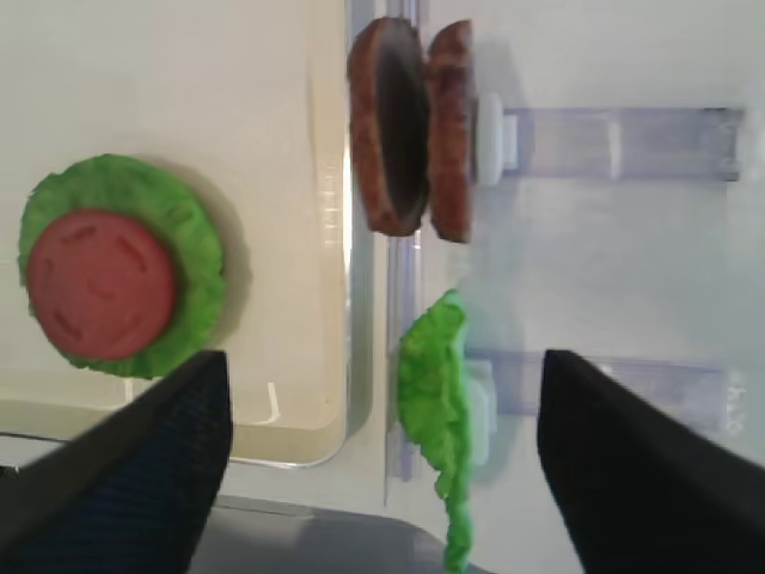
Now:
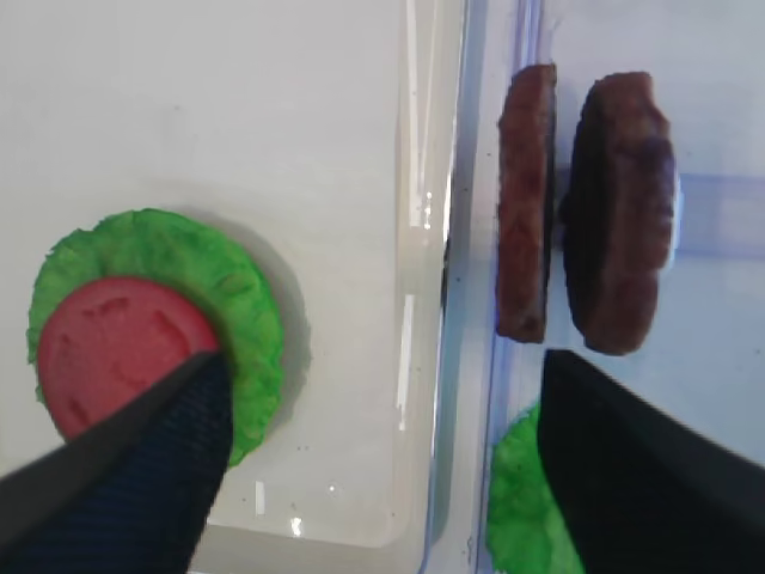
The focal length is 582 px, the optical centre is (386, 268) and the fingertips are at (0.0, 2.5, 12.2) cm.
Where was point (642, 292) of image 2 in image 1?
[453, 183]
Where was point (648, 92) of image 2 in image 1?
[459, 34]
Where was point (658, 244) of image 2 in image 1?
[458, 145]
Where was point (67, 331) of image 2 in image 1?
[49, 256]
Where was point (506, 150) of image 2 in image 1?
[350, 80]
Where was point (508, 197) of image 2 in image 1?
[353, 117]
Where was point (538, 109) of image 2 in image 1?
[371, 47]
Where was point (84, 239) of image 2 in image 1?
[57, 181]
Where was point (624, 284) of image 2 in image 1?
[441, 177]
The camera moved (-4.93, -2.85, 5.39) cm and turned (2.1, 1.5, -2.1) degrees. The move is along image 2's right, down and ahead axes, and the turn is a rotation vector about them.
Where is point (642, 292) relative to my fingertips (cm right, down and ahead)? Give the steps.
Match in image 1: (453, 183)
Lens distortion: small
Without the rotation = (453, 183) rotated by (-2.1, -1.5, 2.1) degrees = (440, 207)
Parallax in x = 440 - 642 = -202 px
Pixels from centre = 440 - 386 = 54 px
Depth = (focal length * move right - pixels from centre * move ahead) / parallax = (582 * (-4.93) - 54 * 5.39) / (-202) = (-2869.26 - 291.06) / (-202) = -3160.32 / (-202) = 15.6 cm
Right of the camera = (x - centre x) * depth / focal length = (642 - 386) * 15.6 / 582 = 6.9 cm
Down from the camera = (y - centre y) * depth / focal length = (292 - 268) * 15.6 / 582 = 0.6 cm
Offset = (right, down, depth) - fingertips = (6.9, 0.6, 15.6) - (0.0, 2.5, 12.2) = (6.9, -1.9, 3.4) cm
Would the fingertips close on that exact spot? no
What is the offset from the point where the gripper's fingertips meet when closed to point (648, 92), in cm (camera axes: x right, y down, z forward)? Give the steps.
Match in image 1: (459, 34)
Lens distortion: small
Without the rotation = (459, 34) rotated by (-2.1, -1.5, 2.1) degrees = (451, 62)
Parallax in x = 451 - 648 = -197 px
Pixels from centre = 451 - 386 = 65 px
Depth = (focal length * move right - pixels from centre * move ahead) / parallax = (582 * (-4.93) - 65 * 5.39) / (-197) = (-2869.26 - 350.35) / (-197) = -3219.61 / (-197) = 16.3 cm
Right of the camera = (x - centre x) * depth / focal length = (648 - 386) * 16.3 / 582 = 7.3 cm
Down from the camera = (y - centre y) * depth / focal length = (92 - 268) * 16.3 / 582 = -4.9 cm
Offset = (right, down, depth) - fingertips = (7.3, -4.9, 16.3) - (0.0, 2.5, 12.2) = (7.3, -7.4, 4.1) cm
Would the fingertips close on that exact spot? no
